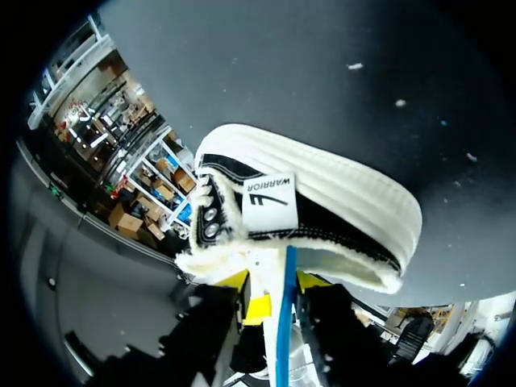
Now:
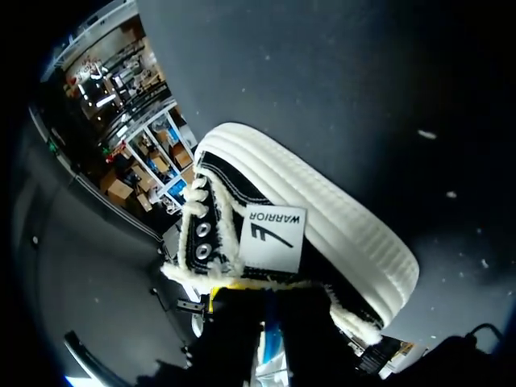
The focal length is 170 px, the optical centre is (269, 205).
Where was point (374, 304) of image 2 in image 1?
[383, 242]
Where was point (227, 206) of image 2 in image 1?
[229, 190]
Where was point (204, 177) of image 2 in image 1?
[206, 175]
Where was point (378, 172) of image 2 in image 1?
[343, 118]
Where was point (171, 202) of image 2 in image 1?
[182, 227]
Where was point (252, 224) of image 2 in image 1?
[250, 194]
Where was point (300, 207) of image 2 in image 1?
[289, 171]
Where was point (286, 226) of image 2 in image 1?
[279, 188]
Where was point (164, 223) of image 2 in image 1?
[179, 249]
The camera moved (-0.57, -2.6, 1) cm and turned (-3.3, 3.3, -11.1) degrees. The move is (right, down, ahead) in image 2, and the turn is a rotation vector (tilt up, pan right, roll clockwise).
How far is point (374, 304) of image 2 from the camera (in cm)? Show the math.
In image 1: (383, 242)
Lens distortion: too large to triangulate
Estimated depth ≈ 6.4 cm
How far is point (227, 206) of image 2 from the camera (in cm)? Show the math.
In image 1: (229, 190)
Lens distortion: small
Corrected for the turn = (229, 190) rotated by (3.3, -3.3, 11.1) degrees = (223, 171)
Parallax in y = 171 − 206 = -35 px
Pixels from centre = 171 − 205 = -34 px
Depth = (focal length × move down − pixels from centre × move ahead) / parallax = (170 × (-2.6) − (-34) × 1) / (-35) = (-442 − (-34)) / (-35) = -408 / (-35) = 11.7 cm
